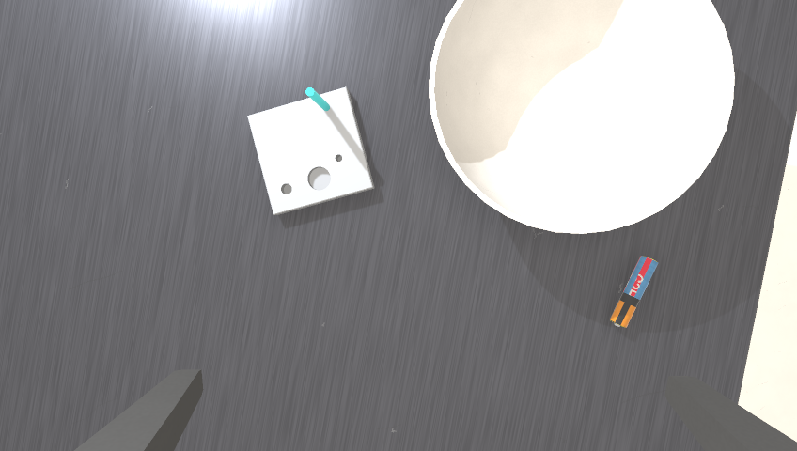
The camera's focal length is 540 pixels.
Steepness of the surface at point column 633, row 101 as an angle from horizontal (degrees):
38 deg
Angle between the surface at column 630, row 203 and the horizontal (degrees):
66 deg
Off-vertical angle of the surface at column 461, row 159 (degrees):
21 deg
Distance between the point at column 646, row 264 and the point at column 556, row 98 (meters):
0.114 m
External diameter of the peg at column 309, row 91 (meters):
0.005 m
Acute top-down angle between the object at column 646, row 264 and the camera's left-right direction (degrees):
65 deg
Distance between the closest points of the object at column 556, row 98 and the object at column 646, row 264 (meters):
0.044 m
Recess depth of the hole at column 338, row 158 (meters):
0.008 m
